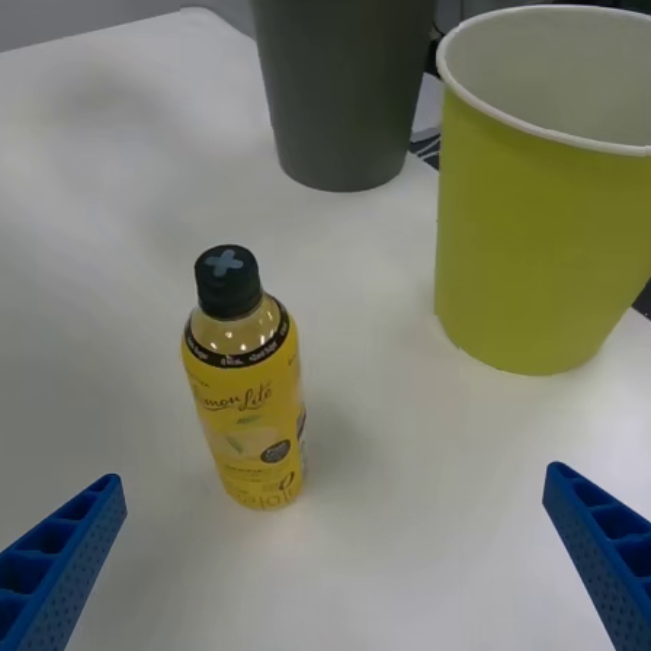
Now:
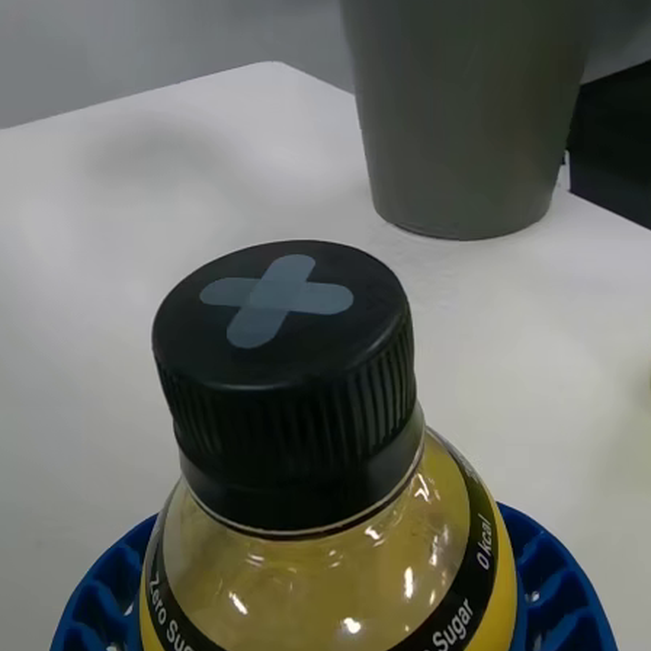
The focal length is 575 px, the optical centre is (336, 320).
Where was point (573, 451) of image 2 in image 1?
[380, 328]
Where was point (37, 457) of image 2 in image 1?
[52, 330]
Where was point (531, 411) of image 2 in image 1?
[360, 306]
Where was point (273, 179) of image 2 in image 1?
[203, 132]
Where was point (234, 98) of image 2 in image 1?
[168, 47]
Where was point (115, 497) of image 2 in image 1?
[107, 353]
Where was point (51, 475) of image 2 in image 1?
[64, 341]
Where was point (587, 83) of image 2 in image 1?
hidden
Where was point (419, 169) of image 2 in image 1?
[307, 142]
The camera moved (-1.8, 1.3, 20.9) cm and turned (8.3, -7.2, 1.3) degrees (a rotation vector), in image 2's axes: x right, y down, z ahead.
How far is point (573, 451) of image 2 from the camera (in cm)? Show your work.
Match in image 1: (380, 328)
Lens distortion: small
Corrected for the turn = (380, 328) rotated by (-8.3, 7.2, -1.3) degrees = (456, 411)
Parallax in x = 456 − 573 = -117 px
Pixels from centre = 456 − 336 = 120 px
Depth = (focal length × move right − pixels from centre × move ahead) ÷ parallax = (575 × (-1.8) − 120 × 20.9) ÷ (-117) = (-1035 − 2508) ÷ (-117) = -3543 ÷ (-117) = 30.3 cm
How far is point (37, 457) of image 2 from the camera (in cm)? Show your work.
Match in image 1: (52, 330)
Lens distortion: small
Corrected for the turn = (52, 330) rotated by (-8.3, 7.2, -1.3) degrees = (135, 417)
Parallax in x = 135 − 37 = 98 px
Pixels from centre = 135 − 336 = -201 px
Depth = (focal length × move right − pixels from centre × move ahead) ÷ parallax = (575 × (-1.8) − (-201) × 20.9) ÷ 98 = (-1035 − (-4200.9)) ÷ 98 = 3165.9 ÷ 98 = 32.3 cm
